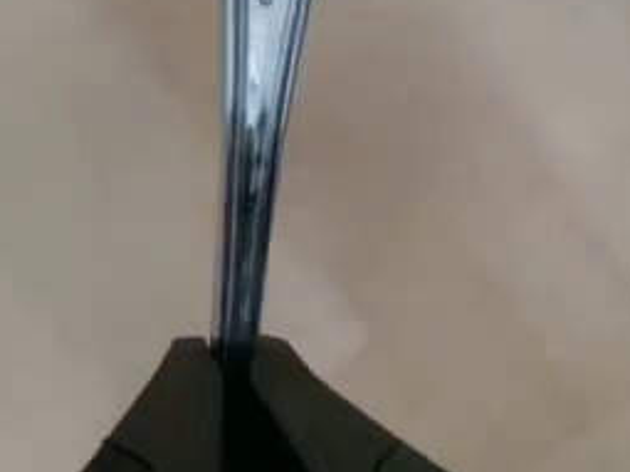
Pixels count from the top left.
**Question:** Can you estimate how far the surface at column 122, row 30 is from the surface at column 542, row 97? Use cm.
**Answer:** 8.1 centimeters

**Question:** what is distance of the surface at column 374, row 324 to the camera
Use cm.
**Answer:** 17.3 centimeters

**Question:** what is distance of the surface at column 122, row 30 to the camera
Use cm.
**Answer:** 14.5 centimeters

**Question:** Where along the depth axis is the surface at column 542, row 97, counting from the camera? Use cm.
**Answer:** 16.5 centimeters

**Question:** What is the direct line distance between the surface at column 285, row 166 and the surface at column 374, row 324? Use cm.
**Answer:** 3.9 centimeters

